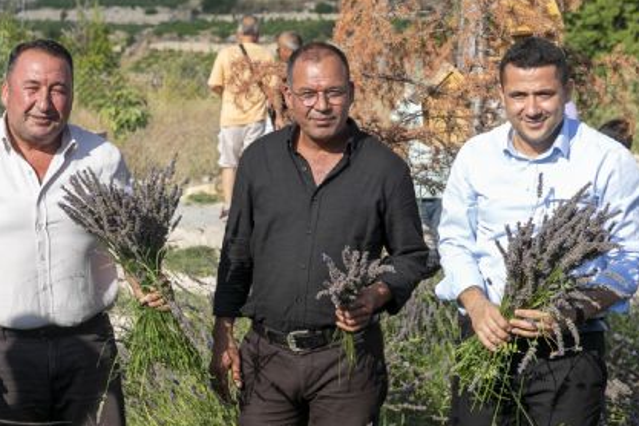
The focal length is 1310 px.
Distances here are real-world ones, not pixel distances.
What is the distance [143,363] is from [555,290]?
155cm

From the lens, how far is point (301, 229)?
428cm

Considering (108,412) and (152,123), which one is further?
(152,123)

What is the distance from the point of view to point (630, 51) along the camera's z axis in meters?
31.5

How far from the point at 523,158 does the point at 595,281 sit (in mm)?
480

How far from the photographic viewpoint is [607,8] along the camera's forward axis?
112 feet

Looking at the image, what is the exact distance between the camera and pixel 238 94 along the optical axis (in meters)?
7.89

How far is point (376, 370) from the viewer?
4359 mm

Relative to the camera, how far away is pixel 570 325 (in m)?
3.95

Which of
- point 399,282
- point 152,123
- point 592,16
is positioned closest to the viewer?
point 399,282

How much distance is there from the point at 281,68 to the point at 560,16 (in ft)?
5.47

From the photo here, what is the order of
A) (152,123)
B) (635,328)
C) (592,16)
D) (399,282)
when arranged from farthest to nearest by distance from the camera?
1. (592,16)
2. (152,123)
3. (635,328)
4. (399,282)

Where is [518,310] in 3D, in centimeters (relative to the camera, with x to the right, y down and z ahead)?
(62, 30, 412)

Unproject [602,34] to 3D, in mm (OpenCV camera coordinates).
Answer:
(7385, -4654, 34653)

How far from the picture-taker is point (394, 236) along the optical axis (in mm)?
4326

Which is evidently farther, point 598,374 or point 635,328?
point 635,328

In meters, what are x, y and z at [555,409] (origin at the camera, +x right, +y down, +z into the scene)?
(0.78, 0.65, 4.36)

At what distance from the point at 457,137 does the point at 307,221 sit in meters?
3.56

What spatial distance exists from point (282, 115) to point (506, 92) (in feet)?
13.9

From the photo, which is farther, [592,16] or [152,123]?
[592,16]

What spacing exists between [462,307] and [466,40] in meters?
3.41

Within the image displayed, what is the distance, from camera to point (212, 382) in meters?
4.88

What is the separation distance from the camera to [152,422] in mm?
5419
